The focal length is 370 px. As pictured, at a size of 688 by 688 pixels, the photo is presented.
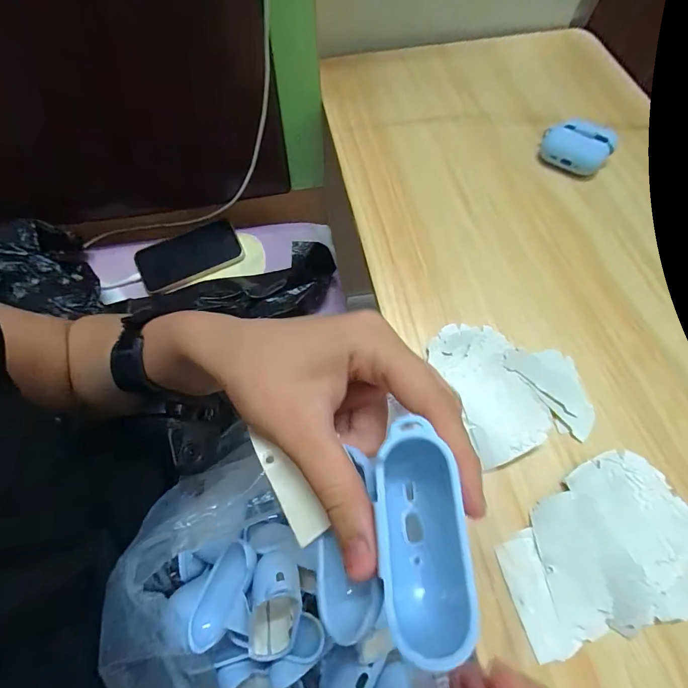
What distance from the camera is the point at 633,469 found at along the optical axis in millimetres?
263

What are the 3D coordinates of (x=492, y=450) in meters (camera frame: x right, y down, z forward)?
(0.110, 0.079, 0.277)

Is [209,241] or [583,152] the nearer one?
[583,152]

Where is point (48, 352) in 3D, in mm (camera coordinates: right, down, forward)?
(-198, 6, 250)

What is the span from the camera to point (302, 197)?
576 millimetres

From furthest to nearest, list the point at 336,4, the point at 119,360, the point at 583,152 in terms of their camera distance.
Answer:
the point at 336,4, the point at 583,152, the point at 119,360

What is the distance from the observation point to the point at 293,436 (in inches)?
5.56

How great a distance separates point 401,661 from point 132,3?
0.380m

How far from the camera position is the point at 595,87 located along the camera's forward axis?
1.492 feet

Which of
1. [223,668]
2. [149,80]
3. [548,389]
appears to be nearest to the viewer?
[149,80]

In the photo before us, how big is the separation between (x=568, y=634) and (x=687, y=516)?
113 mm

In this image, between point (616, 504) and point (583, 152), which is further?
point (583, 152)

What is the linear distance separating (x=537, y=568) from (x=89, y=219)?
631 millimetres

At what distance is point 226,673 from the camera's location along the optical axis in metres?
0.253

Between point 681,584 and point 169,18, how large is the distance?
39.7 cm

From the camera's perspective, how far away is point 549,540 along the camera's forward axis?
10.26 inches

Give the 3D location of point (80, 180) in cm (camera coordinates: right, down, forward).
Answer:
(-30.2, -18.7, 42.9)

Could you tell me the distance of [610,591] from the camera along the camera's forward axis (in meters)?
0.242

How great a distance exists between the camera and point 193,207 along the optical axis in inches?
21.46

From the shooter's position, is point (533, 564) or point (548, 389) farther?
point (548, 389)

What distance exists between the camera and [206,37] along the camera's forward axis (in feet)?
0.491

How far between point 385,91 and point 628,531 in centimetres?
55.2

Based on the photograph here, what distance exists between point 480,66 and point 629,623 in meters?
0.628
